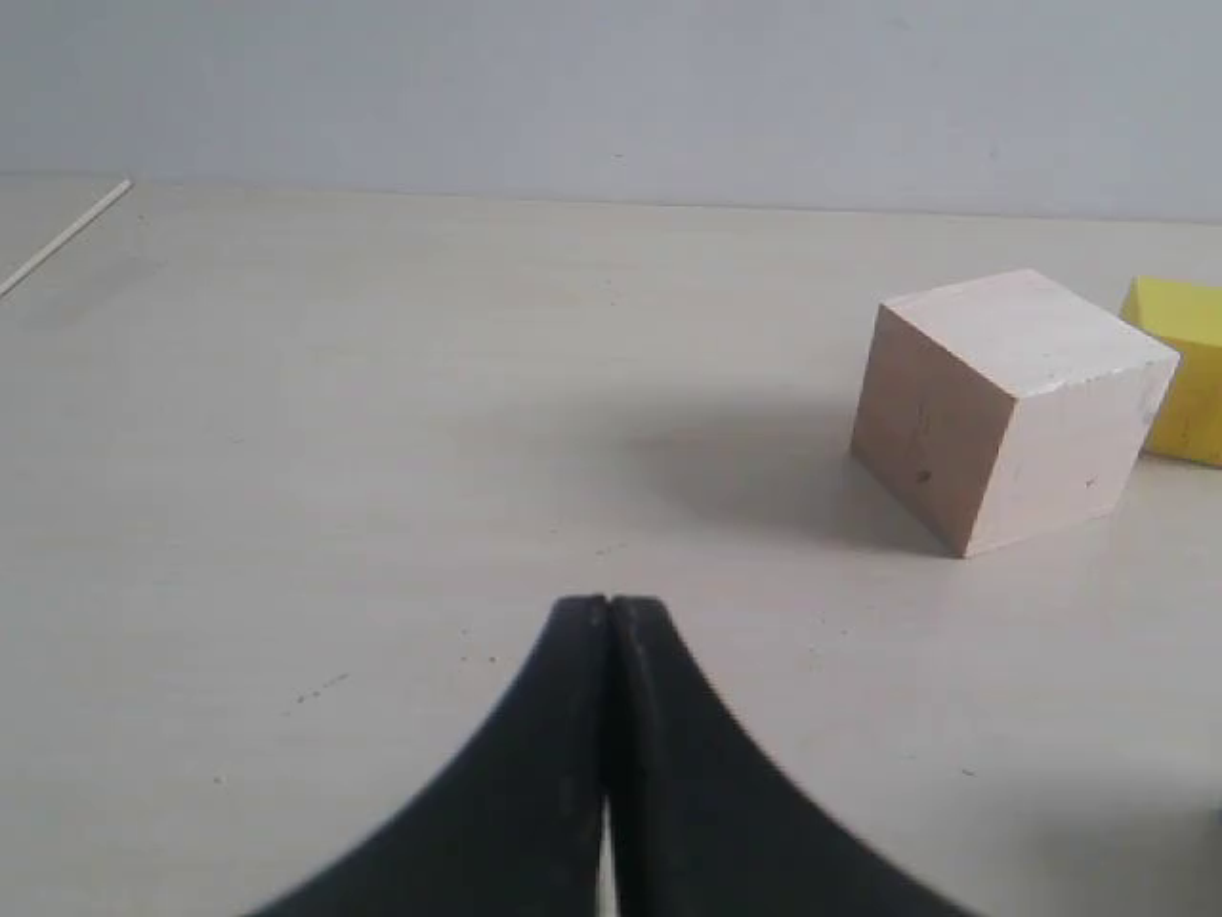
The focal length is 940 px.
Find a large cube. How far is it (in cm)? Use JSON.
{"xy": [1005, 402], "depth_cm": 34.0}
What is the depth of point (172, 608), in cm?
35.2
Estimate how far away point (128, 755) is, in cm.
30.2
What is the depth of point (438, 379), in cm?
48.0
